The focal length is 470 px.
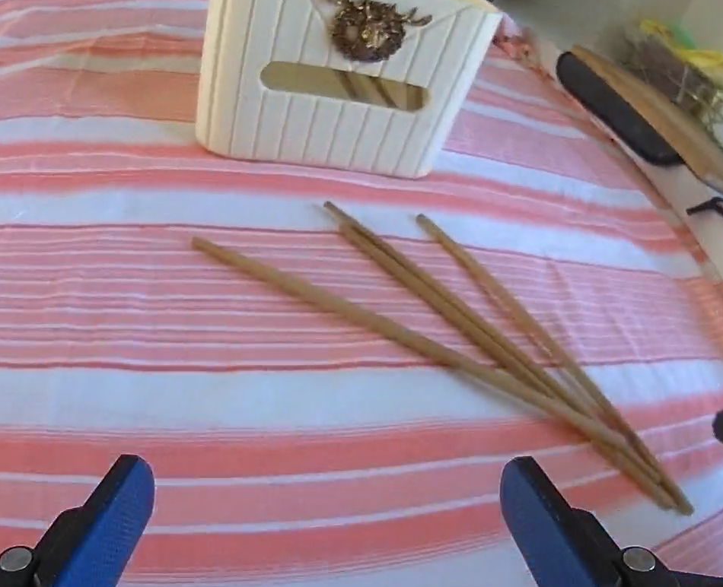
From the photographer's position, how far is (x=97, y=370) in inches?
6.19

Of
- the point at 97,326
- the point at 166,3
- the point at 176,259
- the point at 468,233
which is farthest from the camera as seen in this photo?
the point at 166,3

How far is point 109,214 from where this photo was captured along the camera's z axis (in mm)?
209

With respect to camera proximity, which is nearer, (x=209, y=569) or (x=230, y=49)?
(x=209, y=569)

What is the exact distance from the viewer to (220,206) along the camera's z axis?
0.769ft

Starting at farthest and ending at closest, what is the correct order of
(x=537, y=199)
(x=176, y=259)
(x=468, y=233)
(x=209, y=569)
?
(x=537, y=199) → (x=468, y=233) → (x=176, y=259) → (x=209, y=569)

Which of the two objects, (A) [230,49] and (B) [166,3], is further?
(B) [166,3]

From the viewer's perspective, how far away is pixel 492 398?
0.205 meters

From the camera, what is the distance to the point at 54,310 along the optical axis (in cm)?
16.7

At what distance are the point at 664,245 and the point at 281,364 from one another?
37.2cm

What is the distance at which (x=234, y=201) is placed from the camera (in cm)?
23.9

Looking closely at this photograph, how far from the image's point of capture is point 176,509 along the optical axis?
0.443ft

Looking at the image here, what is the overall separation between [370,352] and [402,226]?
9.3cm

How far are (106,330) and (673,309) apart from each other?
38.2 cm

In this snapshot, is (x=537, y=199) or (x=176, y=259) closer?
(x=176, y=259)

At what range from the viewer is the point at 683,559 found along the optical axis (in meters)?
0.173

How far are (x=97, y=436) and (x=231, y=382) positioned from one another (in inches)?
2.19

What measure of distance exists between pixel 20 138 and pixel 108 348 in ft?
0.589

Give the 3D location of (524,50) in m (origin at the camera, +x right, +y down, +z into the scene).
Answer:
(0.261, -0.385, 0.640)

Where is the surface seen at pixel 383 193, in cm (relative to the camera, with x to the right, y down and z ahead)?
(1.4, -6.1, 28.1)

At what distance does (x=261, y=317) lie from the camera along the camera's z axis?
0.197m

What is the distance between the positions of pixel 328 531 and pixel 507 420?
0.318 ft

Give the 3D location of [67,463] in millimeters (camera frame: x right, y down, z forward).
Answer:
(-101, 57, 131)
